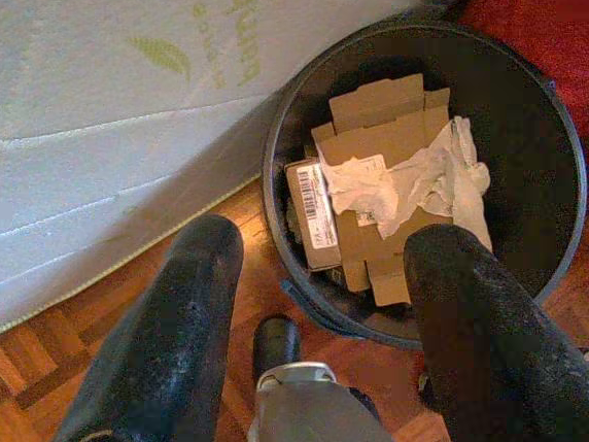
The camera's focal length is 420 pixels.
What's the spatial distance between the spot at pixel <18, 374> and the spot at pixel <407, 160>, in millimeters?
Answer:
608
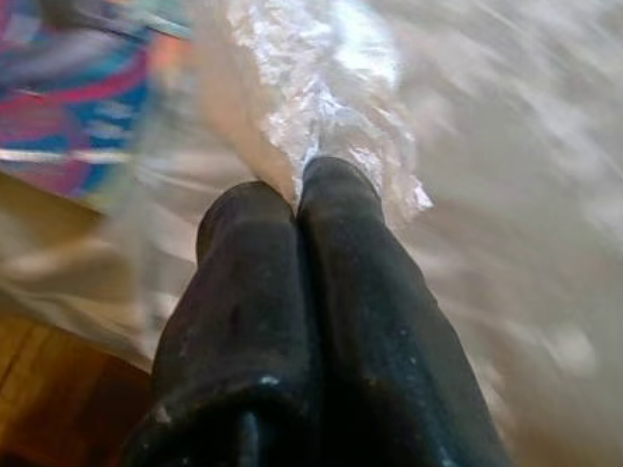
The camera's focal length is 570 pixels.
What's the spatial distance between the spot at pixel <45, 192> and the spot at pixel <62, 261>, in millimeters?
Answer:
33
